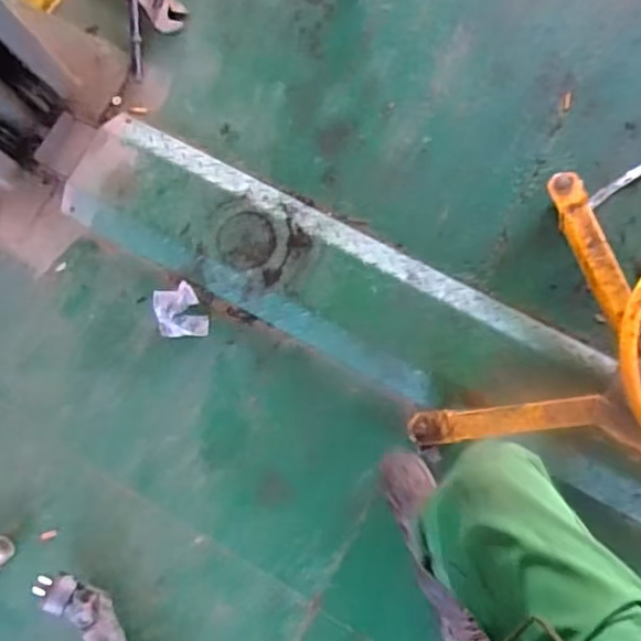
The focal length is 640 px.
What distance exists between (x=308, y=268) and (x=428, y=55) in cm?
55.4

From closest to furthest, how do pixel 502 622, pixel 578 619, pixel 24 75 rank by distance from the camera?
pixel 578 619 < pixel 502 622 < pixel 24 75

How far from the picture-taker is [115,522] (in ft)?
4.27

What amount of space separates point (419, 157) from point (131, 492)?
0.92 meters

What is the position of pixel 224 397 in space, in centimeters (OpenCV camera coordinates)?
(-19.6, 15.9, 132.5)

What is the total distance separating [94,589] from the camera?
4.134 feet

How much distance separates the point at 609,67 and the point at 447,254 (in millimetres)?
535

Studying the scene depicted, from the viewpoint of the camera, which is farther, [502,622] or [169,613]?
[169,613]

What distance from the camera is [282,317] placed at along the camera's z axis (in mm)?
1341

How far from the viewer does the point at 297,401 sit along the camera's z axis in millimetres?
1334

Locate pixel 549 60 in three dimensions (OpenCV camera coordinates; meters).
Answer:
(0.501, -0.567, 1.372)

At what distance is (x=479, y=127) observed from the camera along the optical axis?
136.9 centimetres

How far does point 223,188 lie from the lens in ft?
4.56

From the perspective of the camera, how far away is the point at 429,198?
1366mm

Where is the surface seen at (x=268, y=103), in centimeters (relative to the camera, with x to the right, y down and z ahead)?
(-11.3, -48.4, 144.5)

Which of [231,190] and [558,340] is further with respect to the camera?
[231,190]

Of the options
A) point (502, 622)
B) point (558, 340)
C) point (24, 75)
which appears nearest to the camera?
point (502, 622)

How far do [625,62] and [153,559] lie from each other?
142.3 centimetres

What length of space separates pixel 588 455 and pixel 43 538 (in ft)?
3.58

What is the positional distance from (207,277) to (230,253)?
70 mm

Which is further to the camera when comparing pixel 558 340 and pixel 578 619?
pixel 558 340

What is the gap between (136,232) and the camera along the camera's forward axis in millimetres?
1371

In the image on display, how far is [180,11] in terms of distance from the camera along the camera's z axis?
1.48m
